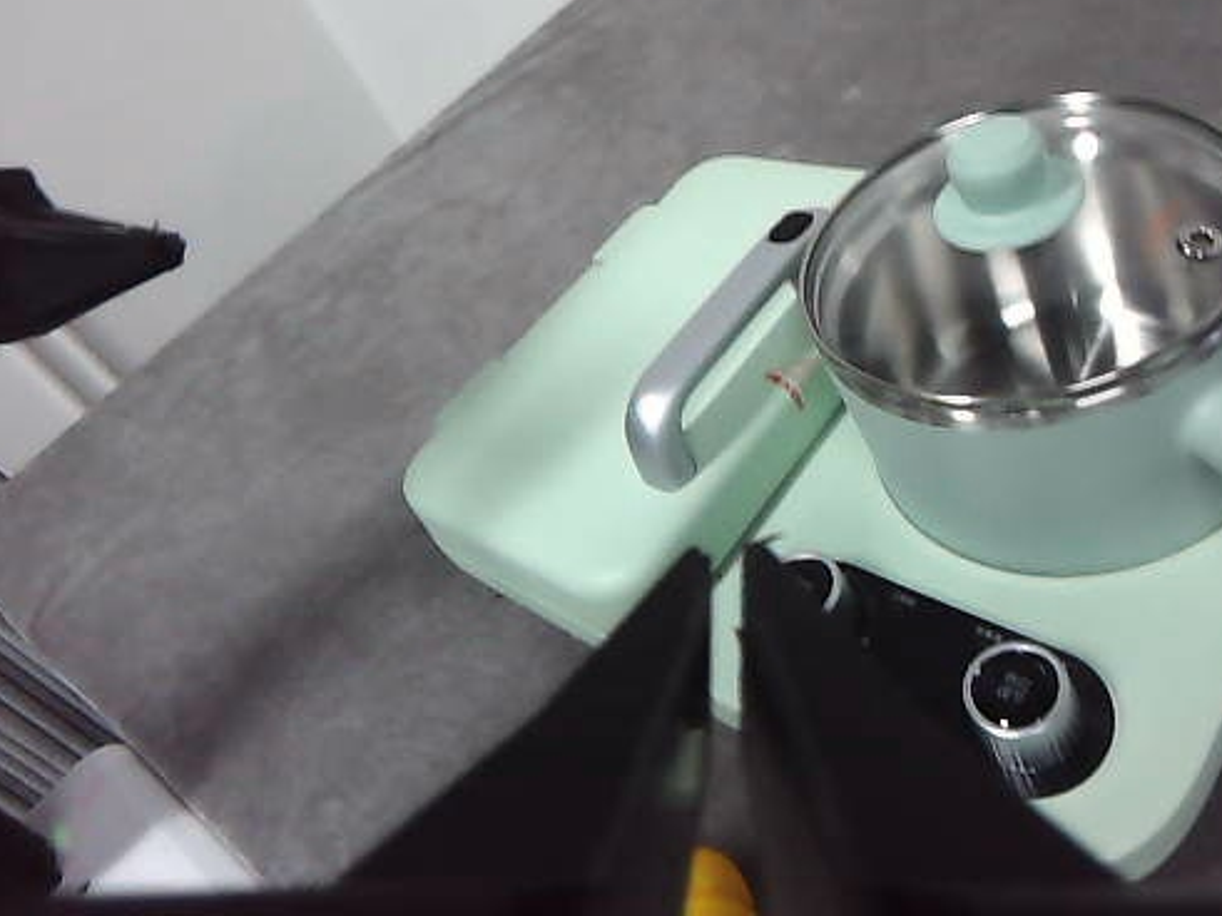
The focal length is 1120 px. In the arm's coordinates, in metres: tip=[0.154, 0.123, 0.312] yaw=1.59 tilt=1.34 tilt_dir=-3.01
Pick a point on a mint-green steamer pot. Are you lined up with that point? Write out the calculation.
Mint-green steamer pot: at (1076, 441)
Spot straight below the gripper: below the picture
Error right in the picture: about 0.045 m
Error up in the picture: about 0.172 m
Picture right, in the arm's axes = (cos(yaw), sin(yaw)) = (cos(1.59), sin(1.59)) = (-0.019, 1.000)
Picture up, in the arm's axes = (-sin(yaw), cos(yaw)) = (-1.000, -0.019)
Move = error right * picture right + error up * picture up = 0.045 * (-0.019, 1.000) + 0.172 * (-1.000, -0.019) = (-0.173, 0.042) m
Target = tip + move = (0.154, 0.123) + (-0.173, 0.042) = (-0.019, 0.165) m
Distance to move = sqrt((-0.173)^2 + 0.042^2) = 0.178 m
Lined up (within 0.02 m)? 0.178 >= 0.02, so no
